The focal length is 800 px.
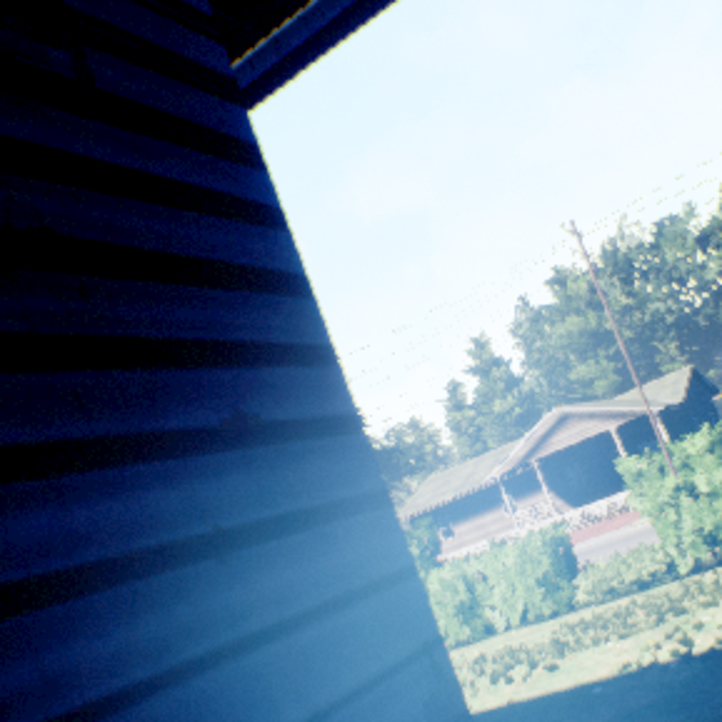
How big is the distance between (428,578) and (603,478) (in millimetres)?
31497

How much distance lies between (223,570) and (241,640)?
0.16 m

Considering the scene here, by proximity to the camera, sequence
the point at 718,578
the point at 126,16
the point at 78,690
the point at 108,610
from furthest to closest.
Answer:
the point at 718,578, the point at 126,16, the point at 108,610, the point at 78,690

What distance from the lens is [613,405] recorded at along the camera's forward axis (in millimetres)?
41339

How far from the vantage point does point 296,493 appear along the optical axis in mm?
2143

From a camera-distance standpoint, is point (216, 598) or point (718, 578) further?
point (718, 578)

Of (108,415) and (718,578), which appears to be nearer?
(108,415)

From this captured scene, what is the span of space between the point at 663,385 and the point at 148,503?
49555 mm

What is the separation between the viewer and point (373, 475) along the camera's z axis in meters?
2.43

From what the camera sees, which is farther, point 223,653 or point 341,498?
point 341,498

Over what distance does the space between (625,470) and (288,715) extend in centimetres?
3204

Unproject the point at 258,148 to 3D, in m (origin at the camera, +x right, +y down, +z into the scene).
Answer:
(-0.30, -0.66, 2.72)

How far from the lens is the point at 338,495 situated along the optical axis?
2.27m

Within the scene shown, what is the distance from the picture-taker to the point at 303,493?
2163mm

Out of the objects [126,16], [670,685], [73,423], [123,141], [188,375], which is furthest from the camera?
[670,685]

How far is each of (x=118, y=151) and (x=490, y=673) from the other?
7856 millimetres

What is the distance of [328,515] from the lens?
2.20m

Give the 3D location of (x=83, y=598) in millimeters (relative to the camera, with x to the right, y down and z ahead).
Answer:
(-503, 452, 1591)

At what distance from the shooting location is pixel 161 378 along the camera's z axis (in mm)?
1977

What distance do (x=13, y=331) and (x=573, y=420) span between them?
1683 inches

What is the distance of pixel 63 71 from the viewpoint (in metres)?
2.19

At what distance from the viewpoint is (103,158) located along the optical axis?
216cm

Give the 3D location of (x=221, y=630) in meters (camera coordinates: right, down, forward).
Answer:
(-0.29, 0.59, 1.78)
